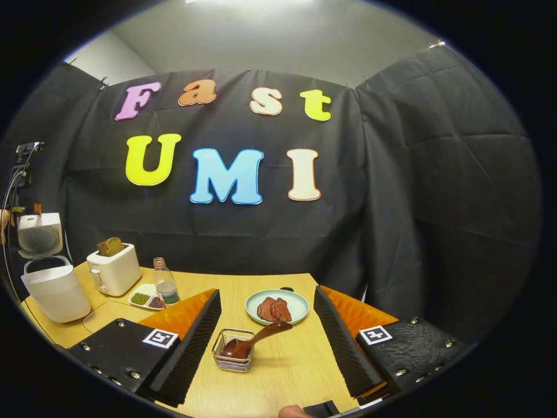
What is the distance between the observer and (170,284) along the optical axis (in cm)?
40.5

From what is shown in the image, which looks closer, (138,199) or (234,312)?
(234,312)

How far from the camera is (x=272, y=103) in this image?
0.901m

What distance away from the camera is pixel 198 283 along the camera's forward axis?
67.0 cm

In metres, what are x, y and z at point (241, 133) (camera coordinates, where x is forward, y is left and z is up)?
(0.872, 0.181, 0.434)

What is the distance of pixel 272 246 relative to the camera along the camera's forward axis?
0.873 metres

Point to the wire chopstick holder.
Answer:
[234,354]

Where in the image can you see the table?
(287, 371)

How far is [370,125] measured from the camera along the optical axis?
89.3 centimetres

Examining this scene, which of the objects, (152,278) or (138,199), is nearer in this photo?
(152,278)

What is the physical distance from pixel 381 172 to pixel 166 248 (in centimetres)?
115.5

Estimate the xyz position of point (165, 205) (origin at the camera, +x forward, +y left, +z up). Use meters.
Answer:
(0.809, 0.559, 0.020)

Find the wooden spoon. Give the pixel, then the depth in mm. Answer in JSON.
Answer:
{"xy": [255, 339], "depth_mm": 256}

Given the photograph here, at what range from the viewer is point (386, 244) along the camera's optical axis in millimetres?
712

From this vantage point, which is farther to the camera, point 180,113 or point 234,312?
point 180,113

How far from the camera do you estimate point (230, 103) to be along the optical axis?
2.812ft

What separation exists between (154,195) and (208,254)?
43.9cm

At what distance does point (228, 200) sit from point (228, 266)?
1.203 feet

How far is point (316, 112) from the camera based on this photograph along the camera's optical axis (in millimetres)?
940

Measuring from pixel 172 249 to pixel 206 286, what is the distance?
323 mm
